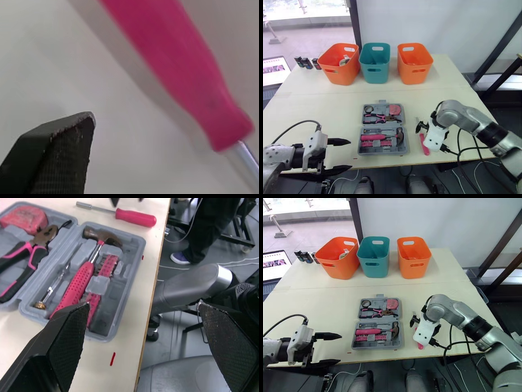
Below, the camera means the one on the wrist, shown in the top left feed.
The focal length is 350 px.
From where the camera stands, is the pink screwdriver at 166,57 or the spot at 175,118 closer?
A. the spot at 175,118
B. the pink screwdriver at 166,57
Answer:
B.
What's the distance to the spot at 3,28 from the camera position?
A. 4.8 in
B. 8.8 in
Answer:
A.
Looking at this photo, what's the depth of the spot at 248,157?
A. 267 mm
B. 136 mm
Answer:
B.
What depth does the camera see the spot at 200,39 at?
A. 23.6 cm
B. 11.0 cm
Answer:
B.
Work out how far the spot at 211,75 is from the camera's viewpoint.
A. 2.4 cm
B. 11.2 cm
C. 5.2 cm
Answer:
B.
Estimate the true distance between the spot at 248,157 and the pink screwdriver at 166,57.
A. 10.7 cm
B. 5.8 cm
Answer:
B.
